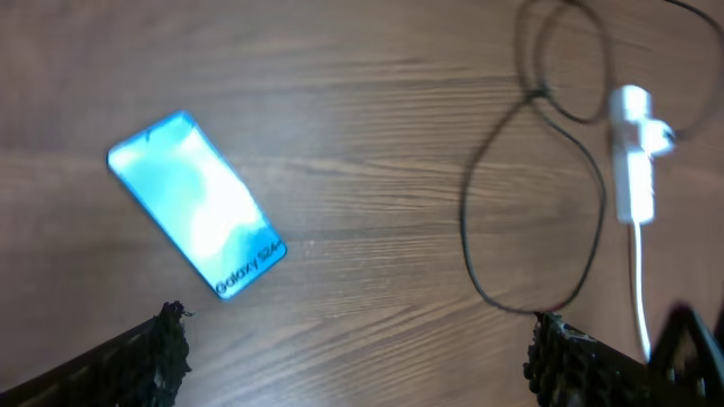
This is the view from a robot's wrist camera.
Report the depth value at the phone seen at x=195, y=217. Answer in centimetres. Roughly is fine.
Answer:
Looks like 32 cm.
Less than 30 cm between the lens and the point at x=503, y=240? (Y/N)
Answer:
N
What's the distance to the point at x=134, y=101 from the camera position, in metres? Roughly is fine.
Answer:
Looks like 0.30 m.
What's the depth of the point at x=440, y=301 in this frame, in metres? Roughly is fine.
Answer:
0.43 m, roughly.
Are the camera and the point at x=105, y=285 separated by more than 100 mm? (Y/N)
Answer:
Y
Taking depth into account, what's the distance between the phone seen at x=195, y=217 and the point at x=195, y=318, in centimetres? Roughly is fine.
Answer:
I'd say 9 cm.
